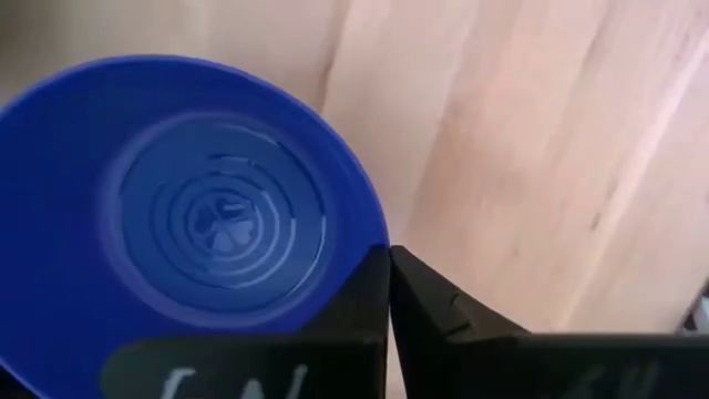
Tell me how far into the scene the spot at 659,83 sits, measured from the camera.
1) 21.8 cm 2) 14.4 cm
2
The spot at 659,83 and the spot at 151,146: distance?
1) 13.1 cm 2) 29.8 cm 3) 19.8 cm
3
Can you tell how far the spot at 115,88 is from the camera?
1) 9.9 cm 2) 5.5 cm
1
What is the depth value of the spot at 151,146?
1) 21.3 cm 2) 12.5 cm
2
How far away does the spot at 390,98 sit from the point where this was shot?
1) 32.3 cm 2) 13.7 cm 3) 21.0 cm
2
